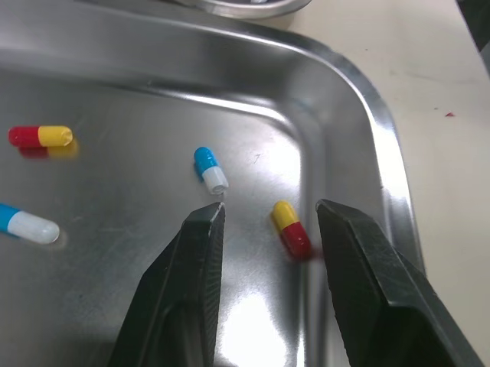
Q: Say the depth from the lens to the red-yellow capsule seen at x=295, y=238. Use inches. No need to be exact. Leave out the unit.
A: 4
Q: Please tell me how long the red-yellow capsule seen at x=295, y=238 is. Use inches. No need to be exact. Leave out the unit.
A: 1
